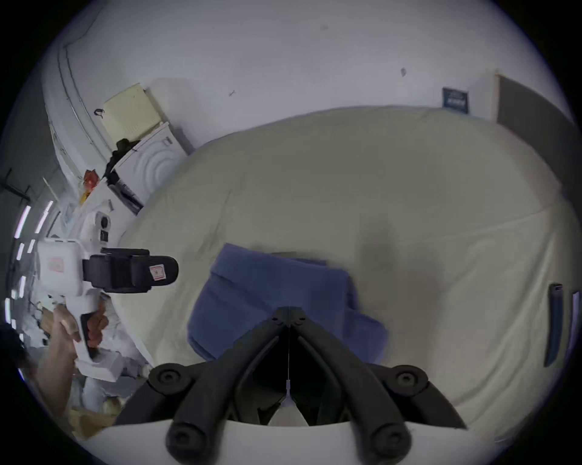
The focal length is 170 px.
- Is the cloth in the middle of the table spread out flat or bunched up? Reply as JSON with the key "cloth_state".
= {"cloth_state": "bunched up"}
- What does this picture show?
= A black gripper reaches over a table with a pale cover, where a piece of fabric lies, while a hand holds a white device at the left.
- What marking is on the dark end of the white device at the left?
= A small square printed tag
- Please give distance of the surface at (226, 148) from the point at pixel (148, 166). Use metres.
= 0.675
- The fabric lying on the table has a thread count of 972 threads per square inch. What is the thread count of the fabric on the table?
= The fabric's thread count is 972 threads per square inch.
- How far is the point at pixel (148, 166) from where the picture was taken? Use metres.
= 0.870
